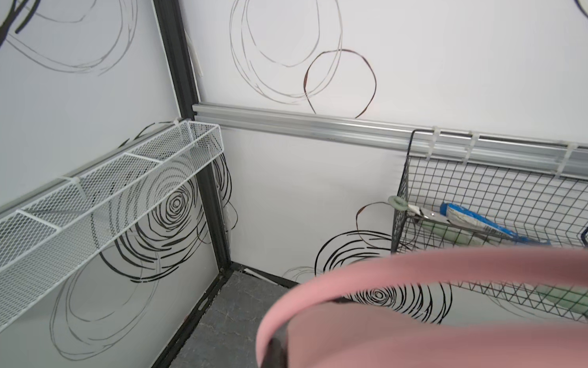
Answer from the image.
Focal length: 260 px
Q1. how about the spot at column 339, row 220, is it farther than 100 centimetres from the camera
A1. no

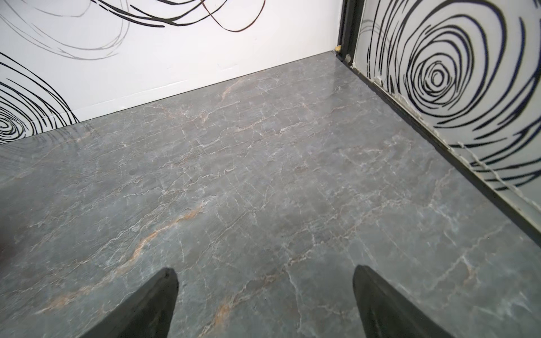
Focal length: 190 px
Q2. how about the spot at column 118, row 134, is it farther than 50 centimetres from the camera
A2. no

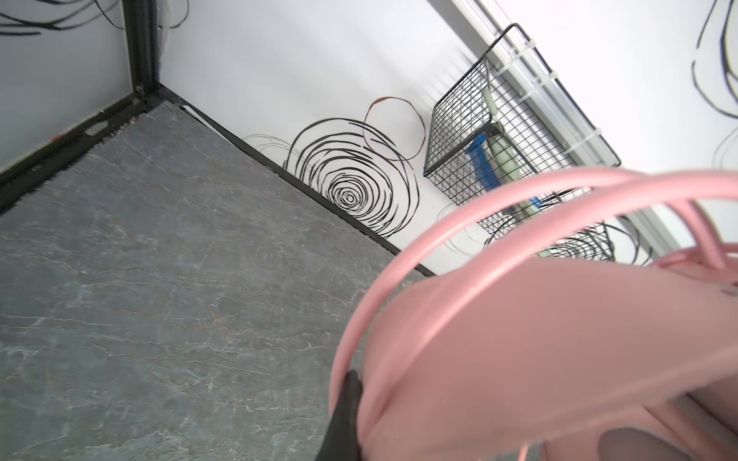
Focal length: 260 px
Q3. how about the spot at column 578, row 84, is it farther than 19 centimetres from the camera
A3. yes

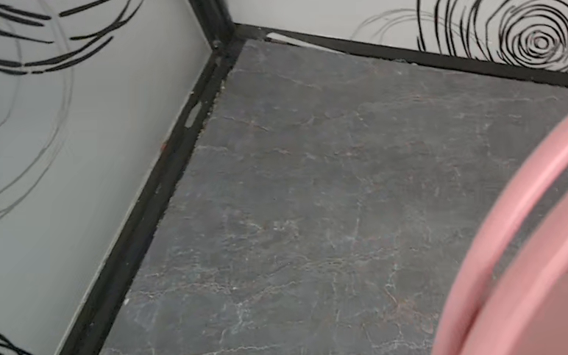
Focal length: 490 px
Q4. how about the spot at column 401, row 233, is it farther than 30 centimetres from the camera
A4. yes

